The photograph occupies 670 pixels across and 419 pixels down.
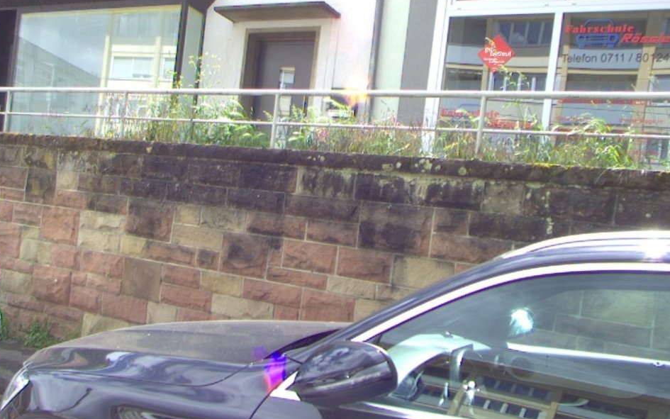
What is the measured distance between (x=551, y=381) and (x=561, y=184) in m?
1.44

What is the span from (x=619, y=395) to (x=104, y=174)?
14.4 ft

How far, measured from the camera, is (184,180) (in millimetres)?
5415

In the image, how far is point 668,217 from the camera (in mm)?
3864

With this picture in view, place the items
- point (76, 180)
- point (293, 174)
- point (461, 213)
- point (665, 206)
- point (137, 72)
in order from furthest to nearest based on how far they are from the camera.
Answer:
1. point (137, 72)
2. point (76, 180)
3. point (293, 174)
4. point (461, 213)
5. point (665, 206)

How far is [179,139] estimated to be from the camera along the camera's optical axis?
5793mm

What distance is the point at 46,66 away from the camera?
38.2 ft

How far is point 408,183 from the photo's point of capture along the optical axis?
462 cm

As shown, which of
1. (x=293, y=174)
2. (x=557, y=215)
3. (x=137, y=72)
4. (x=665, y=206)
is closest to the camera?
(x=665, y=206)

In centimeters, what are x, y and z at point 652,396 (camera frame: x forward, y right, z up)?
(295, 131, -75)

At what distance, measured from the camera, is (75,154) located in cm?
606

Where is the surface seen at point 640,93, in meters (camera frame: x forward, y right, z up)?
(4.47, 1.86, 0.68)

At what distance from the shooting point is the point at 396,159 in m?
4.98

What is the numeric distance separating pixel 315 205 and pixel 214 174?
891 millimetres

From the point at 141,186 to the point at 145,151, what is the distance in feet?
0.92

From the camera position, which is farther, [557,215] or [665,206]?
[557,215]

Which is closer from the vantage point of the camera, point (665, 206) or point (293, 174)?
point (665, 206)

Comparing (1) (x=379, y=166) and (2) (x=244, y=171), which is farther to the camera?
(2) (x=244, y=171)

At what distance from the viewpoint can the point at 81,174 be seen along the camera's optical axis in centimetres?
598

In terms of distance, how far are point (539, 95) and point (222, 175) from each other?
90.5 inches

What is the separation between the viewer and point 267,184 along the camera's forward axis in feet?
16.7

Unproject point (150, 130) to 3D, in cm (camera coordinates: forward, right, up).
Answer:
(597, -160, 65)

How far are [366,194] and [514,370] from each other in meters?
2.07
